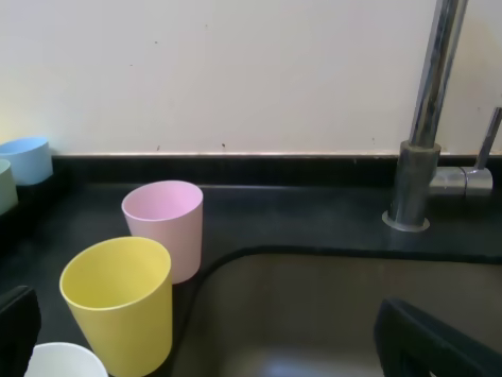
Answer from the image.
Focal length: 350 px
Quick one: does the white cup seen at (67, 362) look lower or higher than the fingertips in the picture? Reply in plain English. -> The white cup seen at (67, 362) is lower in the picture.
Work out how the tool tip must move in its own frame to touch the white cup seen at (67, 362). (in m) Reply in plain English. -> Move the gripper 0.079 metres to the left, 0.097 metres down and 0.046 metres forward.
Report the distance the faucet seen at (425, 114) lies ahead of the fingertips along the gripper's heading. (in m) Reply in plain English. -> Estimated 0.269 metres.
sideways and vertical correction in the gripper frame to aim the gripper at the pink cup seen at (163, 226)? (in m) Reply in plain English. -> In the gripper's frame, pointing the fingers straight at the pink cup seen at (163, 226) calls for a shift of 0.043 metres to the left and 0.092 metres down.
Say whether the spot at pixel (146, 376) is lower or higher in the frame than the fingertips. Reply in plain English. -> In the frame, the spot at pixel (146, 376) appears lower than the fingertips.
